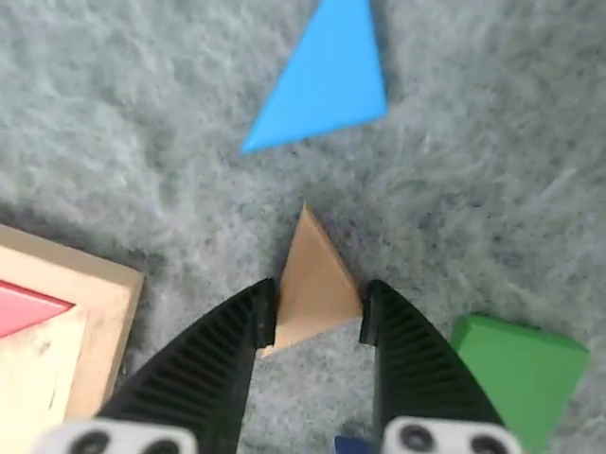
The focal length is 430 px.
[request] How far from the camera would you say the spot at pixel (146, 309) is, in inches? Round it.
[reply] 5 inches
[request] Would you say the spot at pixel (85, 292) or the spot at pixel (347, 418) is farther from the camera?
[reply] the spot at pixel (347, 418)
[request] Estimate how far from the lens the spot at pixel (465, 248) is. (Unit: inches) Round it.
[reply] 5 inches
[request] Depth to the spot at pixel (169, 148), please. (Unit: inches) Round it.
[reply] 4 inches
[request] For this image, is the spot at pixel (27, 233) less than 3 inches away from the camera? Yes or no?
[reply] no
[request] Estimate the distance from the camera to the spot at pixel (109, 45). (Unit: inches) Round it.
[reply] 4 inches
